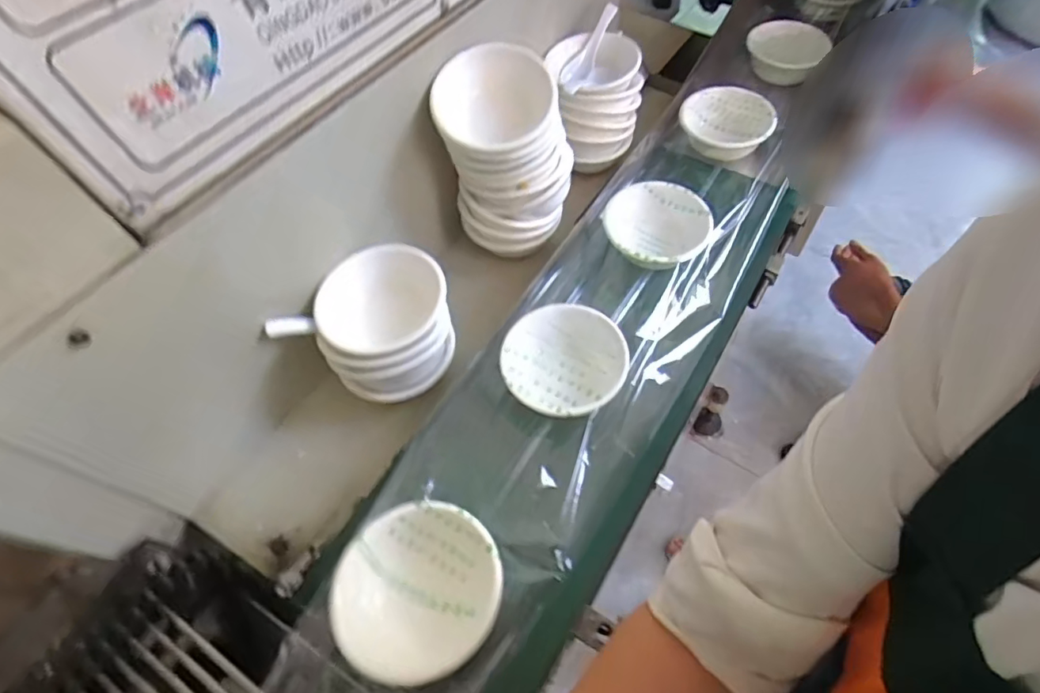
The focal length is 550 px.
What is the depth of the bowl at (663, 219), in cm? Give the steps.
Edge pixels: (602, 225), (714, 225)
Actual span ≈ 11.9 cm
Span in pixels = 714 - 602 = 112 px
Distance = focal length * actual span / span in pixels = 550 * 11.9 / 112 = 58.4 cm
